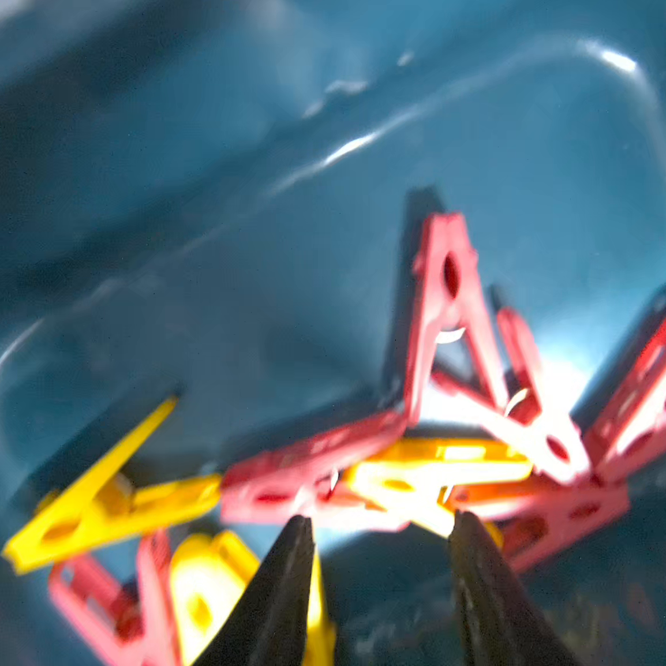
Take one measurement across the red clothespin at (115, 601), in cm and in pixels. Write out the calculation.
Real span ≈ 3.2 cm
Edges: (56, 607), (170, 597)
Apparent span = √((170 − 56)² + (607 − 597)²) = 114 px
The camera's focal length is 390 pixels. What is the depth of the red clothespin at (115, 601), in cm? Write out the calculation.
Depth = focal length × real span / apparent span = 390 × 3.2 / 114 = 10.9 cm
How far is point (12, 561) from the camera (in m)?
0.11
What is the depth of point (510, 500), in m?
0.12
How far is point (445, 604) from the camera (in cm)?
12.9
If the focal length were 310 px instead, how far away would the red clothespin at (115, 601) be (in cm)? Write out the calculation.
Depth = focal length × real span / apparent span = 310 × 3.2 / 114 = 8.7 cm
